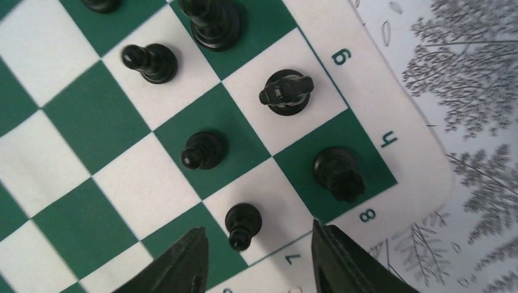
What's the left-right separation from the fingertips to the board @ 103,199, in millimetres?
left 75 mm

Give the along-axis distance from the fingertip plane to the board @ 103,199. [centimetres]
about 2.5 cm

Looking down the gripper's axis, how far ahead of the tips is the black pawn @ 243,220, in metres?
about 0.011 m

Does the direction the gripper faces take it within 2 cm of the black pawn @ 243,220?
yes

